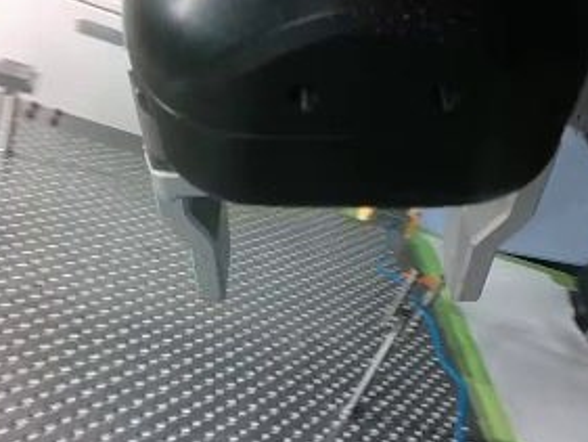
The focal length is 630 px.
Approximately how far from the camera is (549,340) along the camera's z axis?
0.880 m

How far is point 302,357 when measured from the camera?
63.4 cm

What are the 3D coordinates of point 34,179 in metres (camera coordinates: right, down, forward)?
(-0.293, -0.047, 0.722)

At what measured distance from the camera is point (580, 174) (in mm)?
1310

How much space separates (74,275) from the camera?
1.996ft

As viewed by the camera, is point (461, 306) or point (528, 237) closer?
point (461, 306)

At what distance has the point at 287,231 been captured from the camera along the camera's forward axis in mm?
848

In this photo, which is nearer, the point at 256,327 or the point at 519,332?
the point at 256,327

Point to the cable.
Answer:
[438, 344]

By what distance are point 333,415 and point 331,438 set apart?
0.100 ft

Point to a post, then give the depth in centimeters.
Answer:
(377, 359), 56.0 centimeters

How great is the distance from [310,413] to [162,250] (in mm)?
251

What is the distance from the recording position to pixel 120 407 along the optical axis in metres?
0.497

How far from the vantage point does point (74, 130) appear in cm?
85.3

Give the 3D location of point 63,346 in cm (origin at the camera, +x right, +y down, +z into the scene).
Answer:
(-19.3, 10.5, 52.8)

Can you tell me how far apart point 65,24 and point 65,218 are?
0.725m

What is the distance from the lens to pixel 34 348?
51.5 centimetres

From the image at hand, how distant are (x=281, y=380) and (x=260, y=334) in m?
0.063
